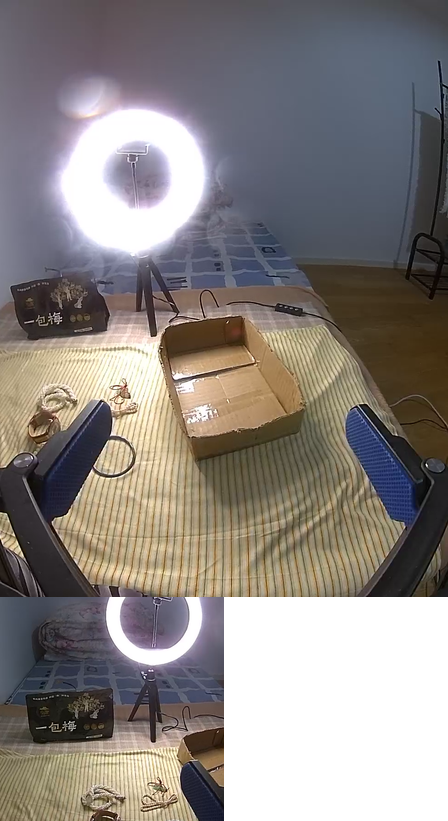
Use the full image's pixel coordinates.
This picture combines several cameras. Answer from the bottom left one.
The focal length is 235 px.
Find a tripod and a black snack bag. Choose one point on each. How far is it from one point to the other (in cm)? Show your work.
Tripod: at (152, 698), depth ≈ 65.6 cm
Black snack bag: at (70, 715), depth ≈ 64.6 cm
Gap in the image plane ≈ 24.1 cm
Depth gap = 65.6 - 64.6 = 1.0 cm
Straight-line distance = √(gap in the image plane² + depth gap²) = √(24.1² + 1.0²) = 24.1 cm
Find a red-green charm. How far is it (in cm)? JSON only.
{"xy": [158, 788], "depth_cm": 48.3}
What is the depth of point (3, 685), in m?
0.95
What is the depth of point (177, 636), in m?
0.59
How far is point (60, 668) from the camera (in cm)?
130.6
